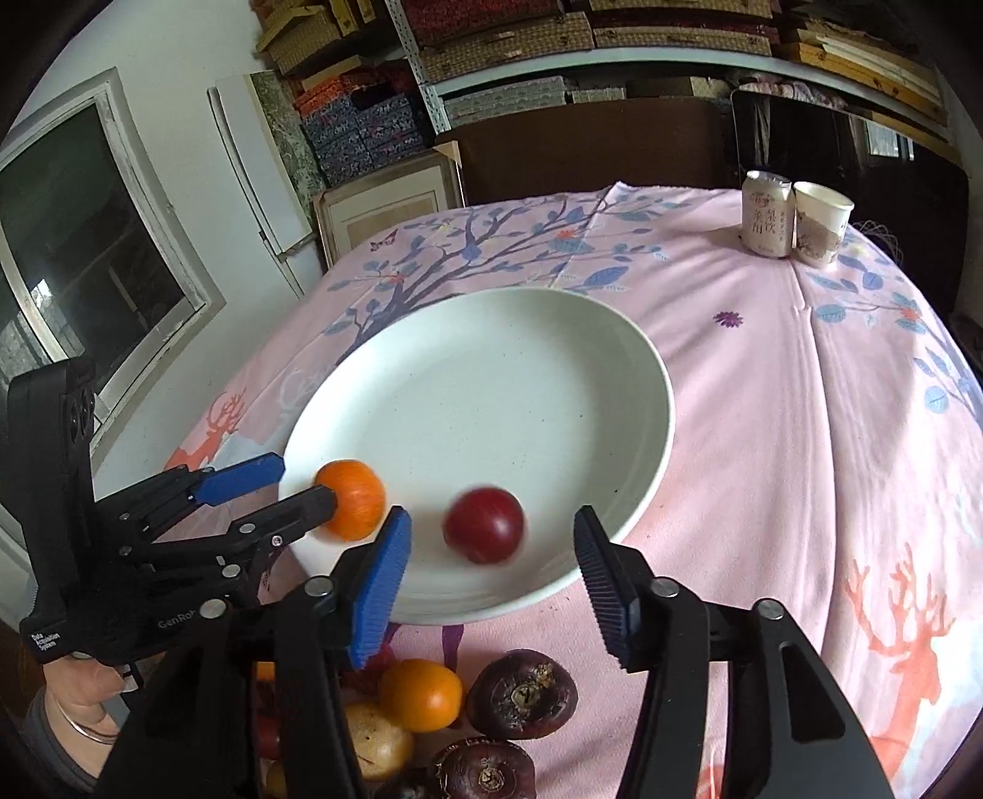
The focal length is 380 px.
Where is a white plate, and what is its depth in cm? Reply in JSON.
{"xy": [540, 395], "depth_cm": 25.3}
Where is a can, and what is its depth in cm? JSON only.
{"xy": [766, 192], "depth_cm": 26.4}
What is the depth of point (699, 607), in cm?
6.6
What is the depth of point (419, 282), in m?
0.447
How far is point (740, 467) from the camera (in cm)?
18.3
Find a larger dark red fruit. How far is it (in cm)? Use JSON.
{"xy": [483, 522], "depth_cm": 16.9}
